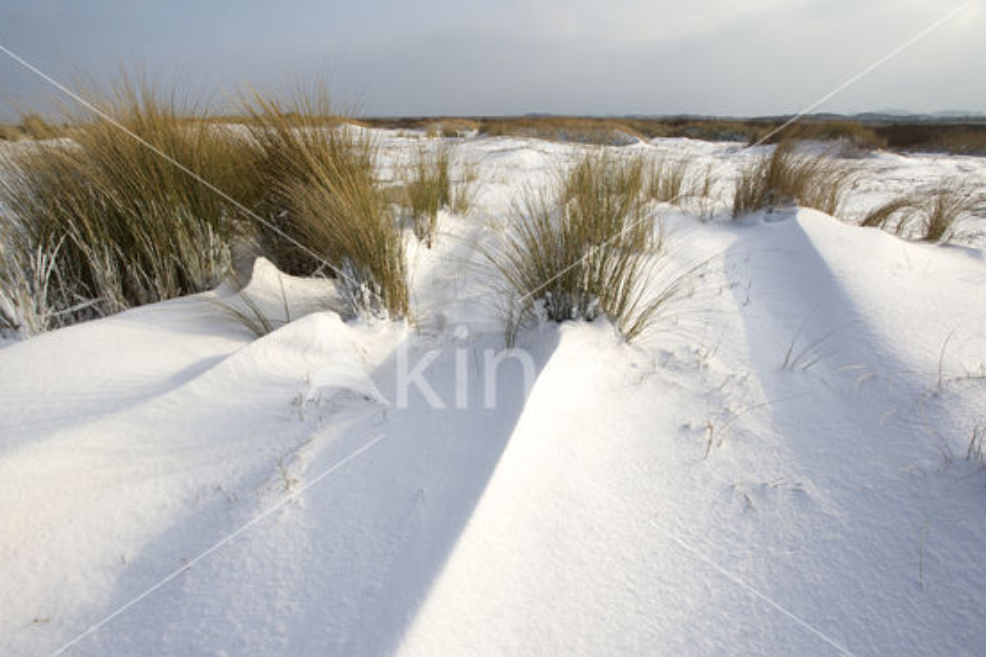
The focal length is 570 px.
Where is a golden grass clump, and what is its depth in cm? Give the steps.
Location: (324, 202)
Edge pixels: (261, 95), (390, 316)
Apparent span = sqrt((390 - 261)**2 + (316 - 95)**2) = 256 px
True span ~ 95.0 cm
Depth = focal length * true span / apparent span = 570 * 95.0 / 256 = 211.5 cm
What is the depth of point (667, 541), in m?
1.160
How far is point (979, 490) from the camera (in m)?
1.182
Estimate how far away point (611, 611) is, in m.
1.058
